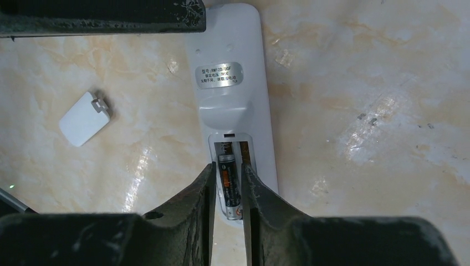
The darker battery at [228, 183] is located 10 mm from the end effector's fingertips.
